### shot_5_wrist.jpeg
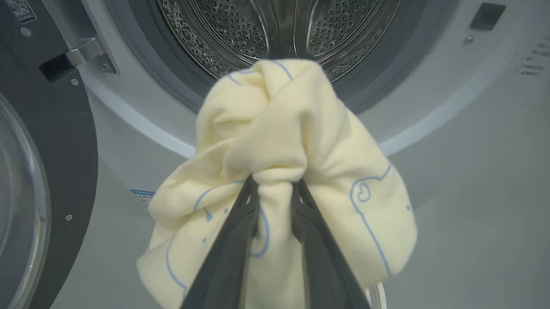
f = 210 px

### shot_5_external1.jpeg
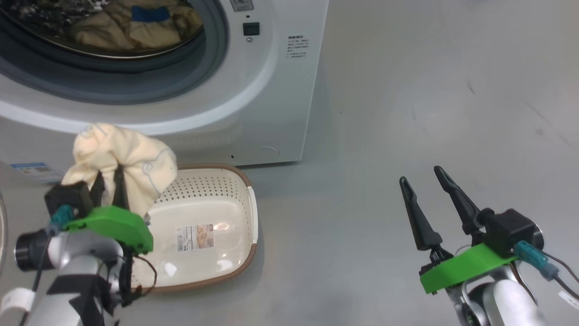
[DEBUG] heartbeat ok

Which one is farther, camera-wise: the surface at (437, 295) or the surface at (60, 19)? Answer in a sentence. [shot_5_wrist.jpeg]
Comparing how far the surface at (437, 295) and the surface at (60, 19) are from the camera, the farther is the surface at (437, 295).
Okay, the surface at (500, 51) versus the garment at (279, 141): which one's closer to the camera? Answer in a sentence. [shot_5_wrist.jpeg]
From the camera's viewpoint, the closer of the surface at (500, 51) and the garment at (279, 141) is the garment at (279, 141).
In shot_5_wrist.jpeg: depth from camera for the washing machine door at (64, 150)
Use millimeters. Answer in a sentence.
The scene depth at the washing machine door at (64, 150) is 198 mm.
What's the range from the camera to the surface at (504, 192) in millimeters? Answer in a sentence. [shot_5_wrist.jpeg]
Along the camera's viewing axis, the surface at (504, 192) is 591 mm out.
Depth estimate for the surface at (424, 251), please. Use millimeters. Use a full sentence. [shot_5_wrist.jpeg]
The camera's distance to the surface at (424, 251) comes out to 478 mm.
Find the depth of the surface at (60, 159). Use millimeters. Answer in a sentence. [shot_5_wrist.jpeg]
The picture puts the surface at (60, 159) at a depth of 196 mm.
